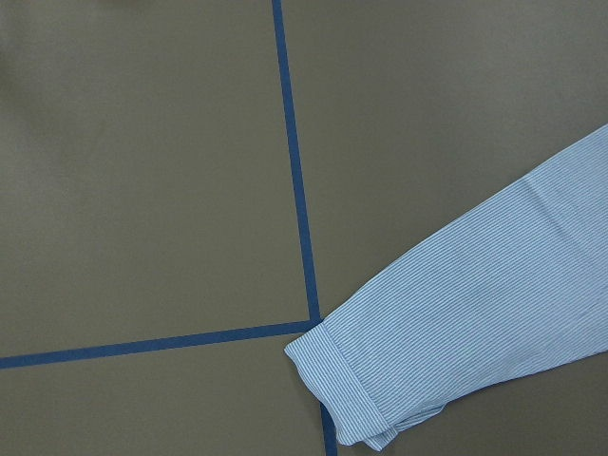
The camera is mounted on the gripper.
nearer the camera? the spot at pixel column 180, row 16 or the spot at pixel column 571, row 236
the spot at pixel column 571, row 236
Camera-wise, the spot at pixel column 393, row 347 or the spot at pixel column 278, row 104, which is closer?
the spot at pixel column 393, row 347
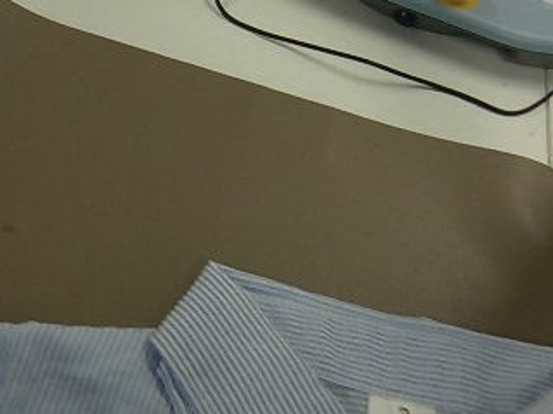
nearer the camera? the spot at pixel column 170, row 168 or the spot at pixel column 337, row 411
the spot at pixel column 337, row 411
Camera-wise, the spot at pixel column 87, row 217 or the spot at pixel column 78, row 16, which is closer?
the spot at pixel column 87, row 217
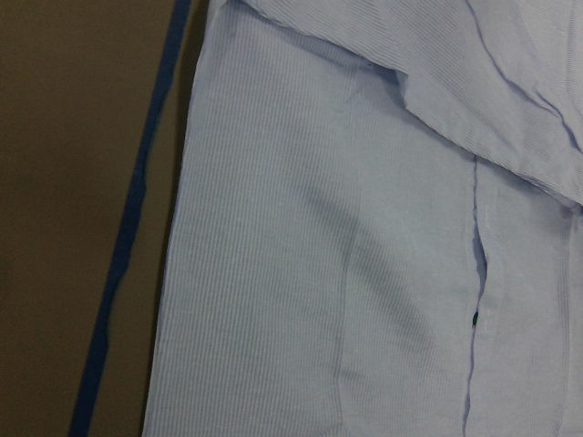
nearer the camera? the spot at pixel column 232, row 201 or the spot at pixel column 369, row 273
the spot at pixel column 232, row 201
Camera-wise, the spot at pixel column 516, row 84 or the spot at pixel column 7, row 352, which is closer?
the spot at pixel column 7, row 352
